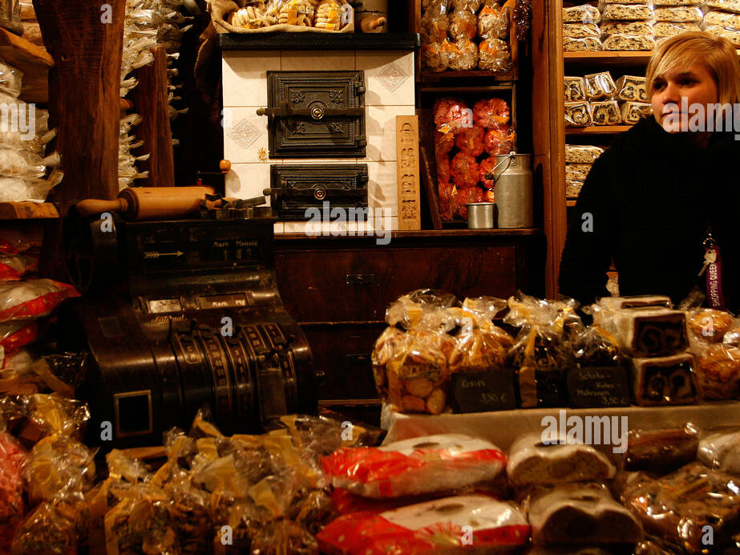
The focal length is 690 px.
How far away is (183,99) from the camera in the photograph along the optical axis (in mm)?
3977

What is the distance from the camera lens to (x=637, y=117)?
3.63 m

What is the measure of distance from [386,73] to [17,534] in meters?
2.98

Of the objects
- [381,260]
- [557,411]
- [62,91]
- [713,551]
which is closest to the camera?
[713,551]

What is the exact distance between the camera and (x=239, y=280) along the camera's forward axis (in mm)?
2017

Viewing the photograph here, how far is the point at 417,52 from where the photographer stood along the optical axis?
3758 millimetres

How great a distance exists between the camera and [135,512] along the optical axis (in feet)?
3.32

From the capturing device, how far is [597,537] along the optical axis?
0.93 metres

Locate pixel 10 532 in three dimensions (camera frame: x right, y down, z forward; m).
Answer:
(-0.56, 0.40, 1.07)

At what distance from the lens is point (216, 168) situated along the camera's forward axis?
3959 mm

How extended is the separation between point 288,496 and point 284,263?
2.25m

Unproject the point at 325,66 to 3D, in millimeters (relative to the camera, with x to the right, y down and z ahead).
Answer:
(-230, -1095, 3537)

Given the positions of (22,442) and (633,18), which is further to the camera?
(633,18)

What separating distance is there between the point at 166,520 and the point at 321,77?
2854 mm

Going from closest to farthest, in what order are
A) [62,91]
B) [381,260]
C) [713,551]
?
[713,551], [62,91], [381,260]

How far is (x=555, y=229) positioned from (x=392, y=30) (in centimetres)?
158

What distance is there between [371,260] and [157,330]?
1663 millimetres

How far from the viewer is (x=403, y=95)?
358cm

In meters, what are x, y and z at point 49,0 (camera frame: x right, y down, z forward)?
(-1.08, -0.93, 2.26)

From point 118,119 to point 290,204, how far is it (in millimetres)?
1162

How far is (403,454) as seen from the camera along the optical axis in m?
1.08

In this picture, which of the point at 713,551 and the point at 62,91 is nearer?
the point at 713,551
